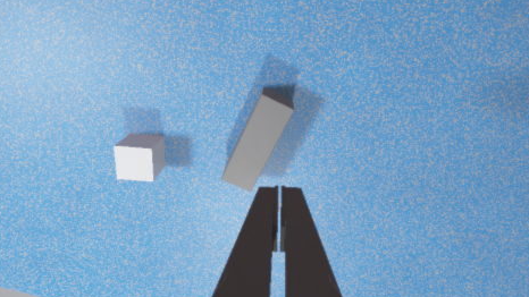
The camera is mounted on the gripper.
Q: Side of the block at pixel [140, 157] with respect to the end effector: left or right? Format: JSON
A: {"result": "left"}
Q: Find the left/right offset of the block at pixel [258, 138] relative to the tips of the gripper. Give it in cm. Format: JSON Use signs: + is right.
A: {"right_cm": -2.1}
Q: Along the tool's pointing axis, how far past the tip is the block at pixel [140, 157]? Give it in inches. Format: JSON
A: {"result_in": 5.3}
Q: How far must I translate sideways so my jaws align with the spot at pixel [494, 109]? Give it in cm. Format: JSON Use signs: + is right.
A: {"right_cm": 20.5}
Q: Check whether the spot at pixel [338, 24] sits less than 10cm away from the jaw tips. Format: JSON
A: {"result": false}
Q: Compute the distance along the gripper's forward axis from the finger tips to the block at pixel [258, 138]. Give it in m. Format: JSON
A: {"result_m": 0.137}
